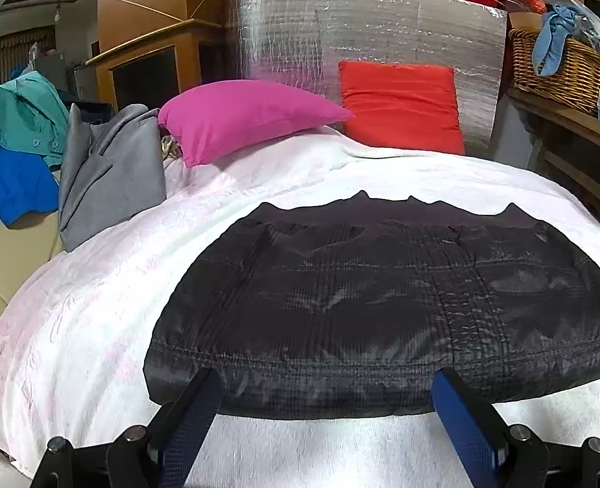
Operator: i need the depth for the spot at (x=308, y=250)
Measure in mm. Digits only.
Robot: 314
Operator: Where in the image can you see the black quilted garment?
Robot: (x=388, y=310)
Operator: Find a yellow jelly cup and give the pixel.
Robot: Yellow jelly cup not found
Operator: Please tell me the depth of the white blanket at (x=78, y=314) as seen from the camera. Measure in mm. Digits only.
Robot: 335
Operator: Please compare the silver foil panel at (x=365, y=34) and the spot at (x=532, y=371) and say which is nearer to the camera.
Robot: spot at (x=532, y=371)
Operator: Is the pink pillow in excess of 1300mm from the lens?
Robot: No
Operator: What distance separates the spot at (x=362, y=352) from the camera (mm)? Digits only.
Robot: 189
